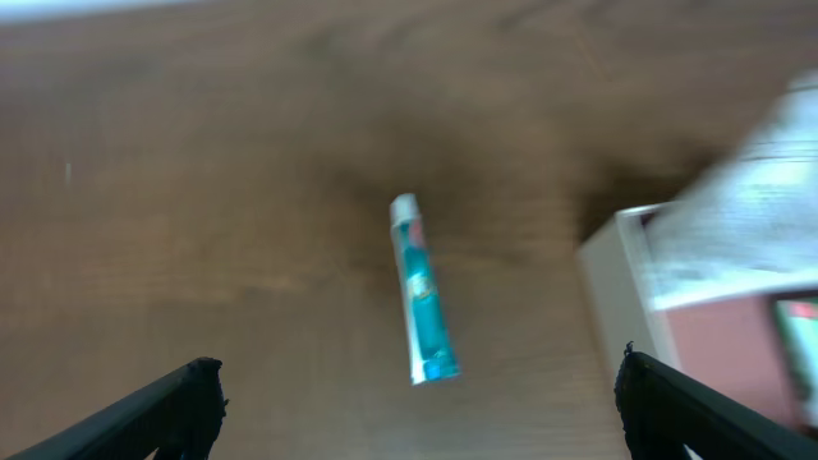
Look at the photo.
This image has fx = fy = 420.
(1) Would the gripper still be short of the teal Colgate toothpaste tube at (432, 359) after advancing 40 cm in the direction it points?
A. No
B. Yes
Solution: A.
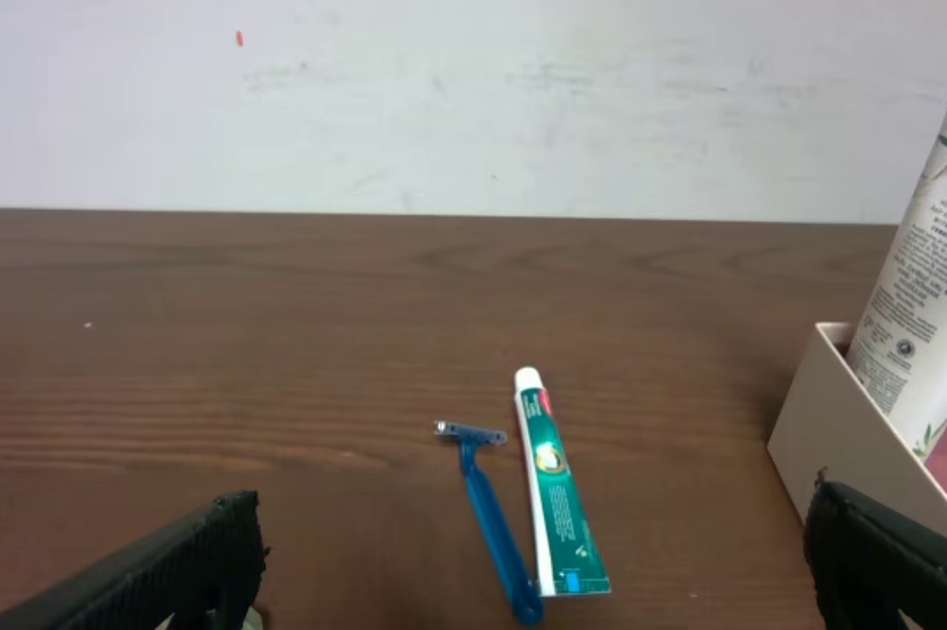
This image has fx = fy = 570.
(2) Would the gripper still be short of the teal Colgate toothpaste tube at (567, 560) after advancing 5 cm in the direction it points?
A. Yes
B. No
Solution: A.
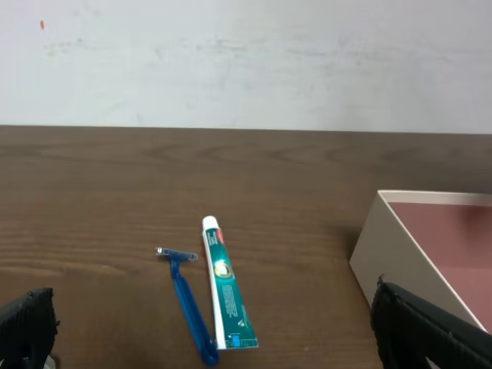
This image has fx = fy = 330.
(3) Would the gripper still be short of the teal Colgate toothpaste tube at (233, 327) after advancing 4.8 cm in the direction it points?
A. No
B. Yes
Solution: B.
